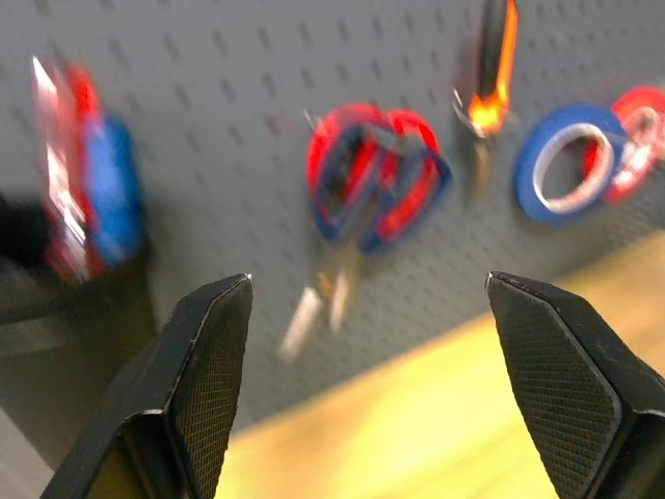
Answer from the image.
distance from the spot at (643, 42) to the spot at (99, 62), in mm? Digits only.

447

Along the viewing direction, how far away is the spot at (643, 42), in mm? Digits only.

368

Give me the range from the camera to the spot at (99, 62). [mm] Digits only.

207

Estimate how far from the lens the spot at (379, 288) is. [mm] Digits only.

369

